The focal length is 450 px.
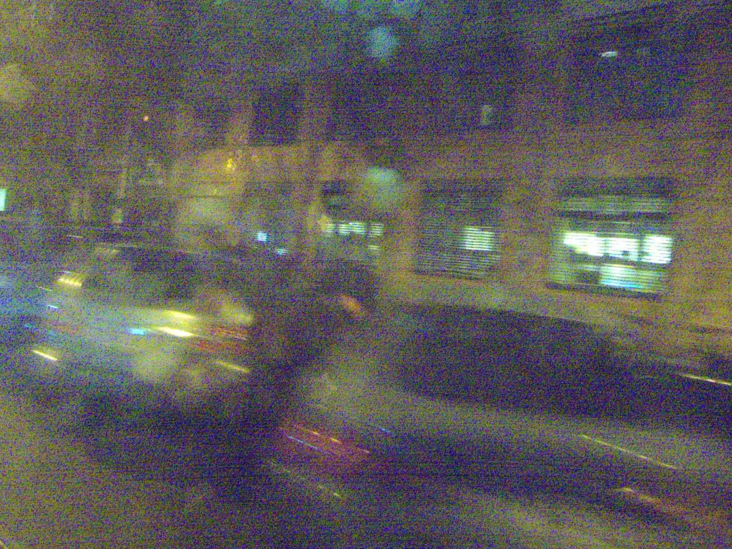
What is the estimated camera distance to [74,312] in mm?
3485

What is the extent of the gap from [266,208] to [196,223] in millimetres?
3988

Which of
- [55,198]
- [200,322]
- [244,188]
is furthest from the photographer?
[55,198]

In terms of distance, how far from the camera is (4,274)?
4725mm

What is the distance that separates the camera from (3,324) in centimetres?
463

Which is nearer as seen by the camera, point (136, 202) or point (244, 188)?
point (244, 188)

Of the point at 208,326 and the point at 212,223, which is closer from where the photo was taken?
the point at 208,326

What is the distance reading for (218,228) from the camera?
20.7 meters

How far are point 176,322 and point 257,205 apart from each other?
536 inches

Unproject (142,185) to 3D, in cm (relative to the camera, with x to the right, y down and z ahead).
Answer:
(-1000, -381, 2071)

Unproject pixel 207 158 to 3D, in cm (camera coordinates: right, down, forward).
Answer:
(-616, -436, 1794)

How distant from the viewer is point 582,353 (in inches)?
72.4

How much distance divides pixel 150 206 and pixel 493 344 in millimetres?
19349

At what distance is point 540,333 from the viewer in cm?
207

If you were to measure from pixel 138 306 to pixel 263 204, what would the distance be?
518 inches

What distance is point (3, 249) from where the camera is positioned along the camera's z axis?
474 centimetres

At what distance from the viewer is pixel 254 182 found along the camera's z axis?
16356mm

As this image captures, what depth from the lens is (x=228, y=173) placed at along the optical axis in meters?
17.2

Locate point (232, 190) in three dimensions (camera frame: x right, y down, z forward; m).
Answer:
(-4.95, -2.99, 17.03)

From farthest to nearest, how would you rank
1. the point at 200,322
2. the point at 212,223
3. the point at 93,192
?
the point at 93,192, the point at 212,223, the point at 200,322

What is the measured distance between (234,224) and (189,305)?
46.1 ft

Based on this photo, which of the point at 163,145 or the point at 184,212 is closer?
the point at 163,145

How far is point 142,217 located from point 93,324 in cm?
2006
